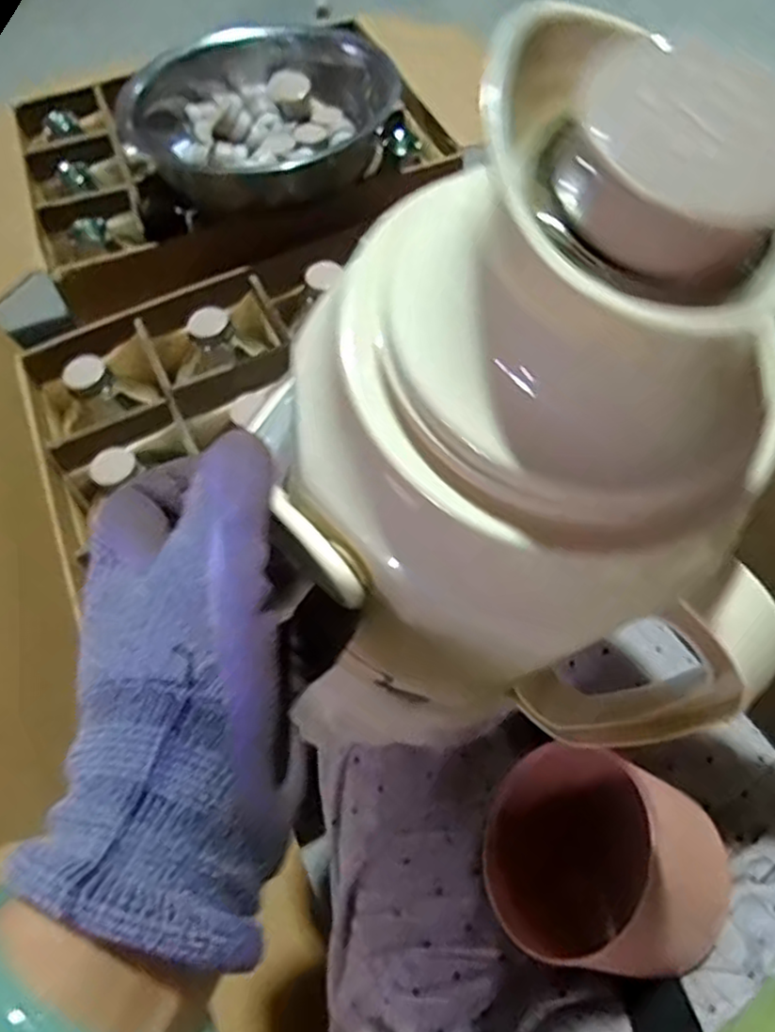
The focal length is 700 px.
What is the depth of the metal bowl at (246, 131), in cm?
93.5
